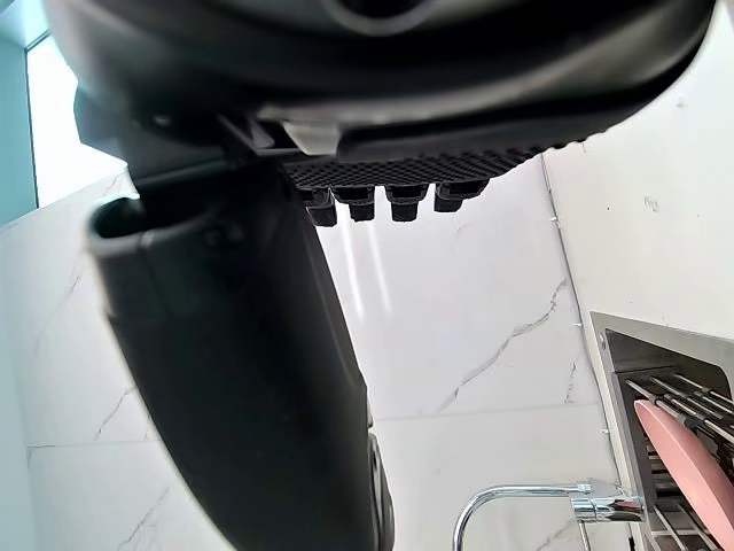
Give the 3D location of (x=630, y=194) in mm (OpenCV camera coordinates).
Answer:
(291, -99, 387)

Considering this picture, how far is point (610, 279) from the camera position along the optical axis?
0.51 metres

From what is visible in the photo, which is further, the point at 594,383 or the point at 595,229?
the point at 594,383

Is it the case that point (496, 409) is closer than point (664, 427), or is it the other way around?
point (664, 427)

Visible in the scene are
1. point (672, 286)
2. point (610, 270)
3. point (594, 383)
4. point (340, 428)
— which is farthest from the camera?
point (594, 383)

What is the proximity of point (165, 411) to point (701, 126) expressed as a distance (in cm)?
35.7

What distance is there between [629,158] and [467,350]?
0.49 meters

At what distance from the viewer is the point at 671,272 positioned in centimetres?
33.4

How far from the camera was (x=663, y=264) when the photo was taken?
1.134 ft

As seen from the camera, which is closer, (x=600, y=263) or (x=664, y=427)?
(x=664, y=427)

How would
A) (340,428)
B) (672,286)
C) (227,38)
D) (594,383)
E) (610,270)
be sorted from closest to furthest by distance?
(227,38) → (340,428) → (672,286) → (610,270) → (594,383)

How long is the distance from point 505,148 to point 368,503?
79 millimetres

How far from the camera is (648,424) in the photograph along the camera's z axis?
0.48 metres

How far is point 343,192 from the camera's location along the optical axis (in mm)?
122

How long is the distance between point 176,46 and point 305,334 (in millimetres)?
44

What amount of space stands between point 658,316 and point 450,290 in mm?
423

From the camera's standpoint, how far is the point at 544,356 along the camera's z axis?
0.71 meters

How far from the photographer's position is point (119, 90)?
46mm

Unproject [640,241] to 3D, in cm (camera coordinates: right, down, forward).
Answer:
(30.2, -4.5, 38.7)

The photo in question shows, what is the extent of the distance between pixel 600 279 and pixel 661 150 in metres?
0.29

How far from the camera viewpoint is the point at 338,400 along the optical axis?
2.60 inches

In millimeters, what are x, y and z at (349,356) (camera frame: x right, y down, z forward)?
(-5, 17, 76)

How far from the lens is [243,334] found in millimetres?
51
